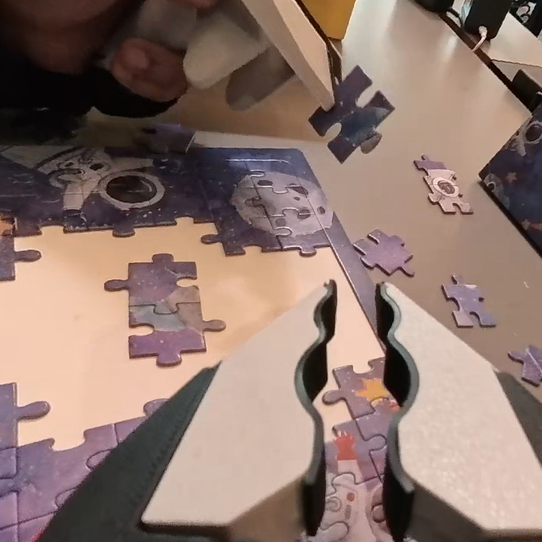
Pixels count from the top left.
> Distance of the puzzle board @ [43, 312] from the lens? Report lengths in m.
0.210
> Distance of the point at [39, 405] from the lens? Report lengths in m.
0.180
> Distance of the point at [509, 264] from the lens? Report lengths in m.
0.273
> Distance of the point at [68, 433] from the lens? Report lengths in m.
0.175
